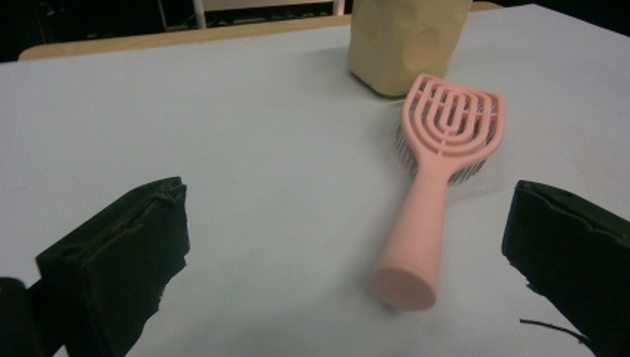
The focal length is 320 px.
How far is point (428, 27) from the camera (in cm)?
26.8
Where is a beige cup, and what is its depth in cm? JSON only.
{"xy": [406, 31], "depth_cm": 26.5}
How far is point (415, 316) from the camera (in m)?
0.164
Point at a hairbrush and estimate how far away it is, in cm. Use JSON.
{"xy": [452, 118], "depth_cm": 24.5}
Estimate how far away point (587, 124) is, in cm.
30.4
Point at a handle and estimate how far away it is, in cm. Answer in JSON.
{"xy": [406, 274], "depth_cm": 14.5}
